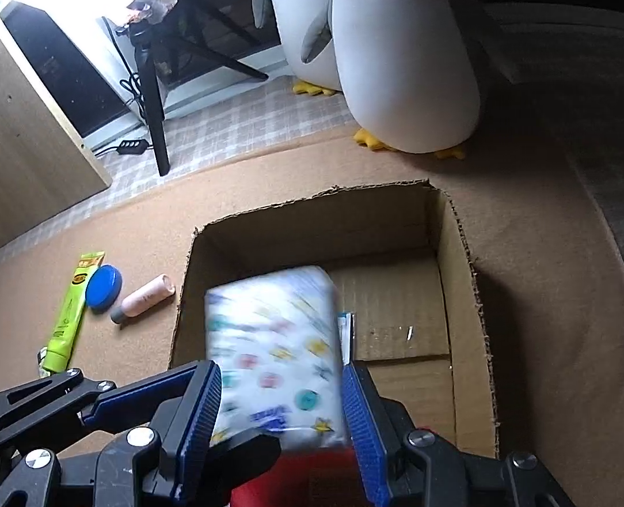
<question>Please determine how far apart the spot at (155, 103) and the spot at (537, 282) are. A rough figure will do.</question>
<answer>0.43 m</answer>
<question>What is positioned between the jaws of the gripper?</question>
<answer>A white pack with a colorful print</answer>
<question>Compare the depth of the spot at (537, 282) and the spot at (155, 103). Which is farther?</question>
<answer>The spot at (155, 103)</answer>
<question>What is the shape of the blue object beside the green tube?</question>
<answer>Round</answer>
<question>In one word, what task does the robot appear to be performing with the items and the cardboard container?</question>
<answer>Packing</answer>
